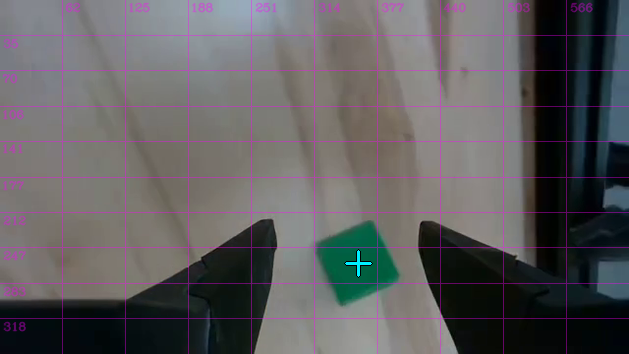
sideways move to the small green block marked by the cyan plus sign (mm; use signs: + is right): 8
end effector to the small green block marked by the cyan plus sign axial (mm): 35
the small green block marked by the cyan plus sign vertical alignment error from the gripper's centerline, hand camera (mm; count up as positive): -37
